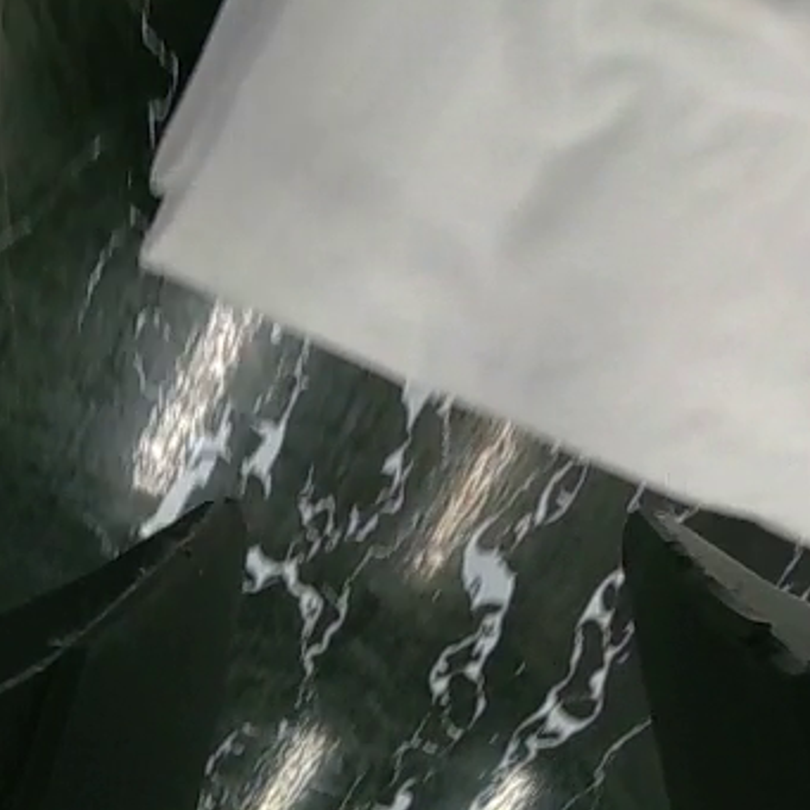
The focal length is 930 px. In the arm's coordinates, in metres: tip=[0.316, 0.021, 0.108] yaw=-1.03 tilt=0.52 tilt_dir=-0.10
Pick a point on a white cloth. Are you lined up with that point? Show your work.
White cloth: pixel (502, 138)
Where the gripper would land: (315, 326)
Gap right in the image ≈ 0.049 m
Gap up in the image ≈ 0.041 m
Image right, in the arm's axes = (cos(yaw), sin(yaw)) = (cos(-1.03), sin(-1.03)) = (0.515, -0.857)
Image up, in the arm's axes = (-sin(yaw), cos(yaw)) = (0.857, 0.515)
Move = gap right · image right + gap up · image up = 0.049 · (0.515, -0.857) + 0.041 · (0.857, 0.515) = (0.060, -0.021) m
New position = tip + move = (0.316, 0.021) + (0.060, -0.021) = (0.376, 0.000) m
Length of the move = √(0.060² + (-0.021)²) = 0.064 m
Lined up (within 0.02 m)? 0.064 ≥ 0.02, so no
